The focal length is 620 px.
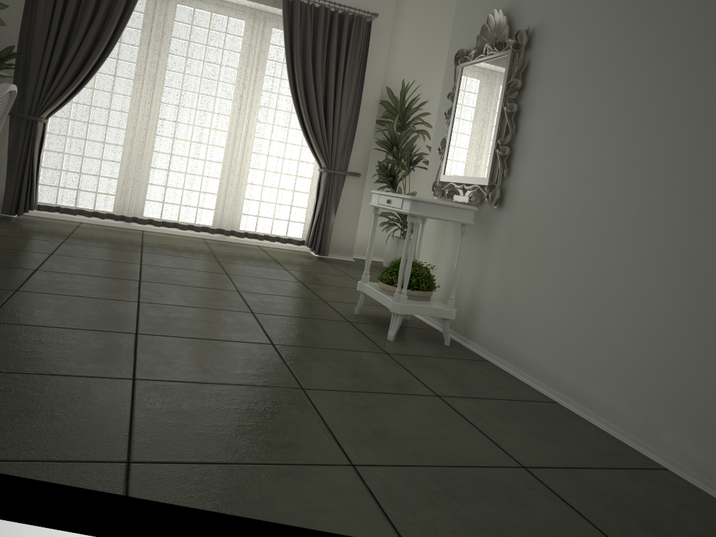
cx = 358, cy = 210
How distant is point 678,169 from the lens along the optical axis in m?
2.36

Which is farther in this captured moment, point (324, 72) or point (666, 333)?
point (324, 72)

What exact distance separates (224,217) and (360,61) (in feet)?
7.10

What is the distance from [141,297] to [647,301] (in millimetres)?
2536

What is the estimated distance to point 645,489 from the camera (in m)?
1.96

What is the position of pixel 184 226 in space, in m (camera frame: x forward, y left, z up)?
(6.16, 1.74, -0.17)

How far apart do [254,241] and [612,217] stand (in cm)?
469

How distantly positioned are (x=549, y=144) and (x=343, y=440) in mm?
1900

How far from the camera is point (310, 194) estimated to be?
6565 millimetres

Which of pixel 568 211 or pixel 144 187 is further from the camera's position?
pixel 144 187

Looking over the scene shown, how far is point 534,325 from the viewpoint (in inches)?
120

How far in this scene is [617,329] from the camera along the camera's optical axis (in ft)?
8.30

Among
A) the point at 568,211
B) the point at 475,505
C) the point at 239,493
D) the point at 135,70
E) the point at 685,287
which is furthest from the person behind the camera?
the point at 135,70

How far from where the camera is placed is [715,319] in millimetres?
2120

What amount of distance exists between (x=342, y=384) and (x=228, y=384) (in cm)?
48

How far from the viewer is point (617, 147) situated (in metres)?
2.69

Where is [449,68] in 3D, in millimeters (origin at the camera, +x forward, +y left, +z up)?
(4376, -647, 1001)

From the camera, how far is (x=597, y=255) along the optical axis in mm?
2705

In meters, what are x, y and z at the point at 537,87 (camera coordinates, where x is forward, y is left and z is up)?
(3.32, -0.97, 0.66)

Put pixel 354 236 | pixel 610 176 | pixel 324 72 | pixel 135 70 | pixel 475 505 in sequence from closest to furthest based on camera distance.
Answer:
pixel 475 505 < pixel 610 176 < pixel 135 70 < pixel 324 72 < pixel 354 236

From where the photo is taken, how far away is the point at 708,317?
2.15 metres

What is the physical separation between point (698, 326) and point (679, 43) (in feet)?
3.63

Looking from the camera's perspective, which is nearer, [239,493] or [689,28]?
[239,493]
